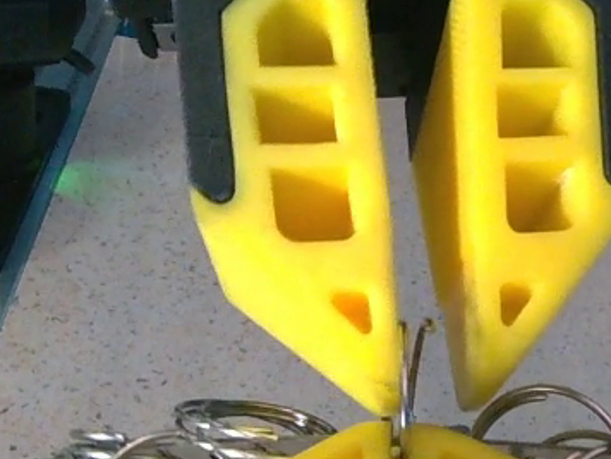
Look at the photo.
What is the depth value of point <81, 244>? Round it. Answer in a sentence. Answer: The estimated depth of point <81, 244> from the camera is 0.41 meters.
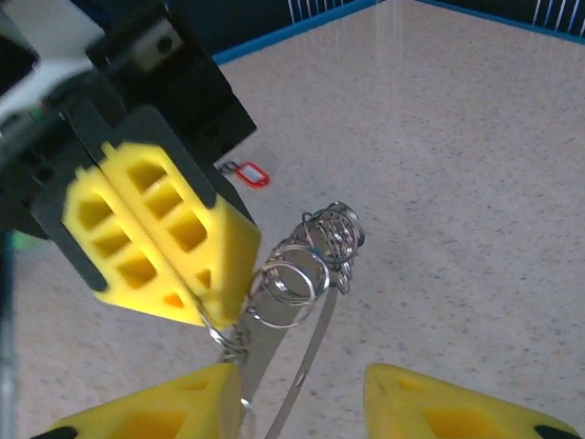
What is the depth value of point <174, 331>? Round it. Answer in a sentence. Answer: The estimated depth of point <174, 331> from the camera is 0.32 meters.
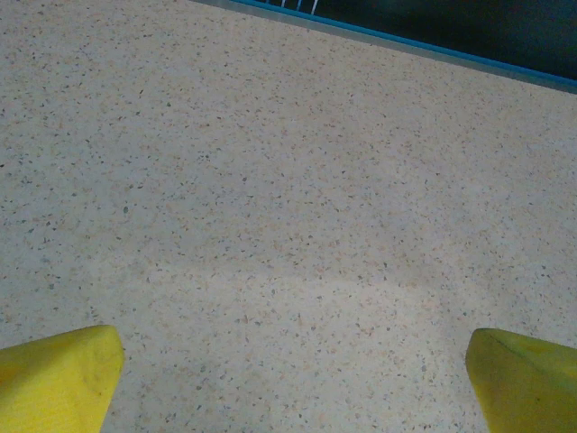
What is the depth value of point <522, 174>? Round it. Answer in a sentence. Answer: The estimated depth of point <522, 174> from the camera is 0.38 meters.
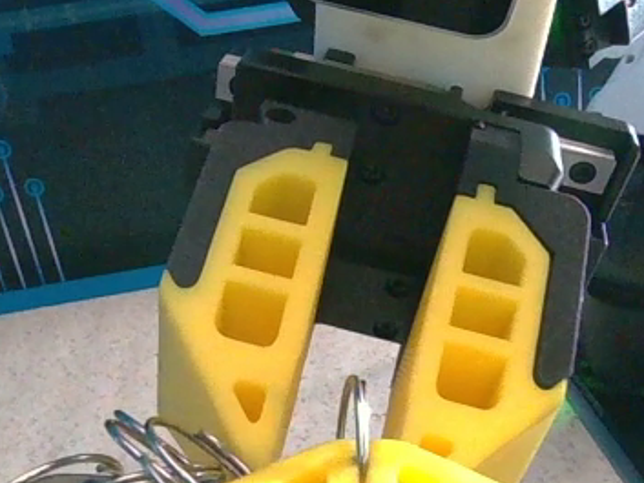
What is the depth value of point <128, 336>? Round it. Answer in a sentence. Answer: The estimated depth of point <128, 336> from the camera is 0.56 meters.
